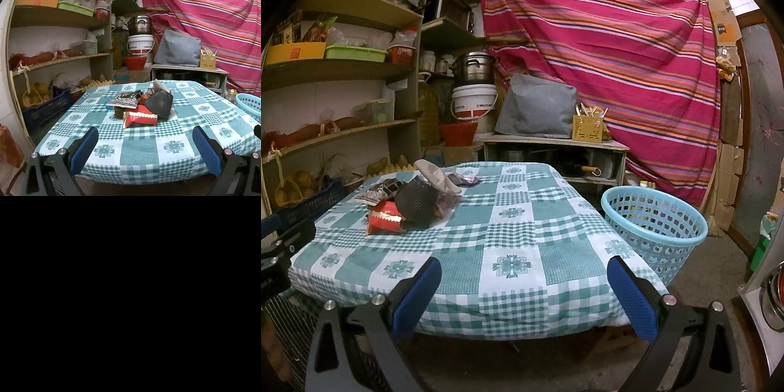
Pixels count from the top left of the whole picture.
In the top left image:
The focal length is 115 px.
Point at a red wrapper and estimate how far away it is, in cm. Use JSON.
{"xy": [141, 119], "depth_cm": 31.0}
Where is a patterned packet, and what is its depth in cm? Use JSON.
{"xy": [124, 99], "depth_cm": 33.8}
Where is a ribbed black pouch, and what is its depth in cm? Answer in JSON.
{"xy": [159, 105], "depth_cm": 33.8}
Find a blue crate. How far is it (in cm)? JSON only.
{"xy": [46, 107], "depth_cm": 41.1}
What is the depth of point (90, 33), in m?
0.880
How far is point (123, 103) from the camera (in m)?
0.329
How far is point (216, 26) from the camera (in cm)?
103.0
